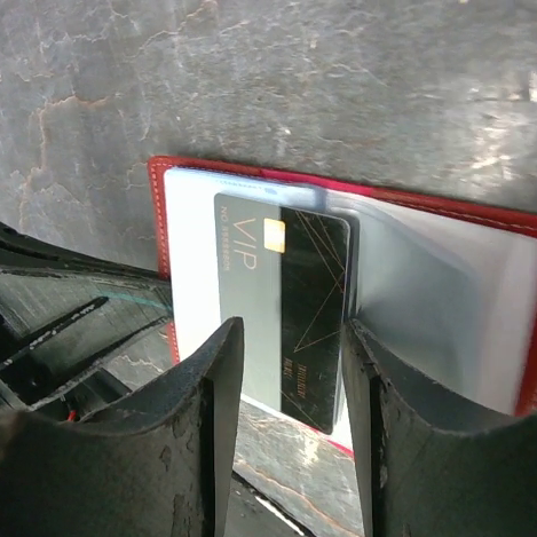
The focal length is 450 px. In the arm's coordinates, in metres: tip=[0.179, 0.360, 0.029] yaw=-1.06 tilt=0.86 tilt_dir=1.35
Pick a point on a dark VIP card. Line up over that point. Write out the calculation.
Dark VIP card: at (283, 257)
Spot straight below the gripper: (306, 321)
Error right in the image ≈ -0.008 m
Error up in the image ≈ 0.022 m
Image right, in the arm's axes = (cos(yaw), sin(yaw)) = (cos(-1.06), sin(-1.06)) = (0.489, -0.872)
Image up, in the arm's axes = (-sin(yaw), cos(yaw)) = (0.872, 0.489)
Move = error right × image right + error up × image up = -0.008 × (0.489, -0.872) + 0.022 × (0.872, 0.489) = (0.015, 0.018) m
Target = tip + move = (0.179, 0.360) + (0.015, 0.018) = (0.194, 0.378) m
Length of the move = √(0.015² + 0.018²) = 0.023 m
Lined up before moving (within 0.02 m)? 0.023 ≥ 0.02, so no
